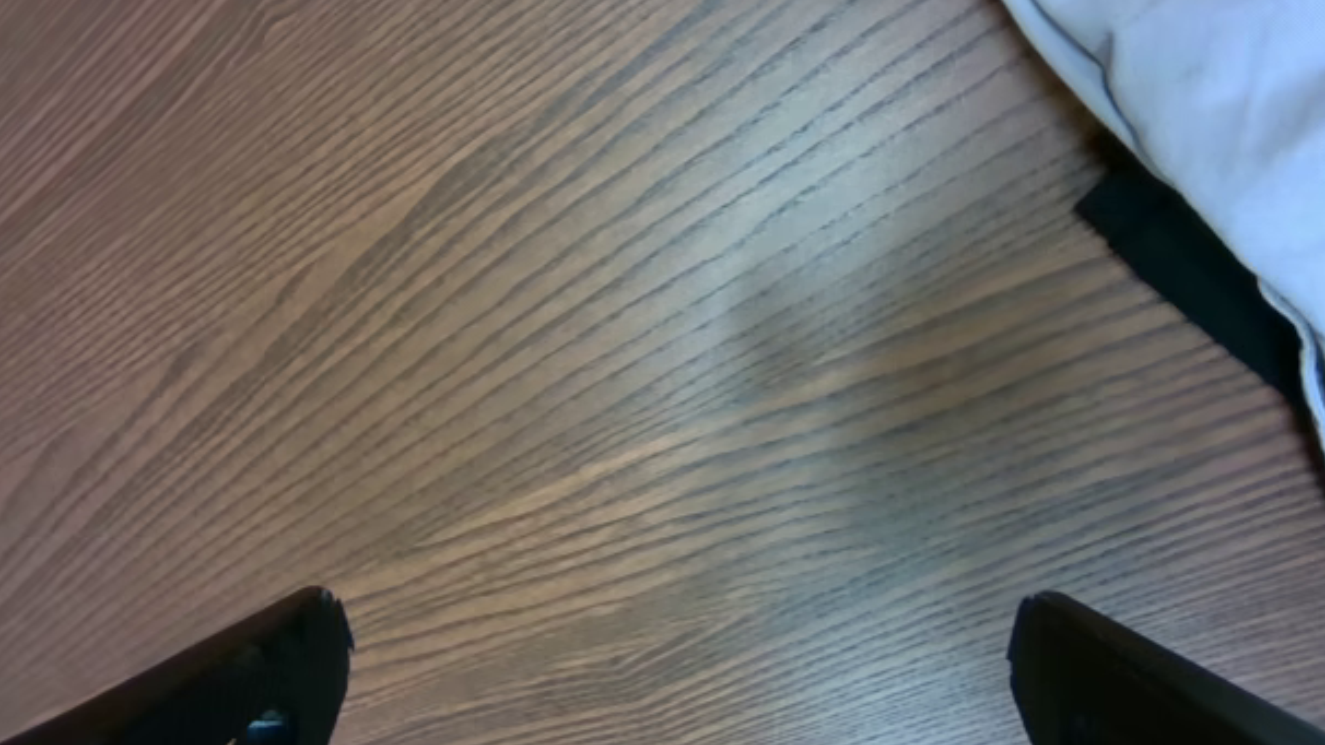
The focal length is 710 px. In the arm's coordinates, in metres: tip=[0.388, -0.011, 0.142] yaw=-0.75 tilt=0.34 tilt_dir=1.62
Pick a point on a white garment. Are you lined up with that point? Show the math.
White garment: at (1225, 66)
Spot straight below the gripper: (790, 387)
Error right in the image ≈ 0.097 m
Error up in the image ≈ 0.088 m
Image right, in the arm's axes = (cos(yaw), sin(yaw)) = (cos(-0.75), sin(-0.75)) = (0.732, -0.682)
Image up, in the arm's axes = (-sin(yaw), cos(yaw)) = (0.682, 0.732)
Move = error right × image right + error up × image up = 0.097 × (0.732, -0.682) + 0.088 × (0.682, 0.732) = (0.131, -0.002) m
Goal = tip + move = (0.388, -0.011) + (0.131, -0.002) = (0.519, -0.013) m
Length of the move = √(0.131² + (-0.002)²) = 0.131 m
Lined up (within 0.02 m)? 0.131 ≥ 0.02, so no
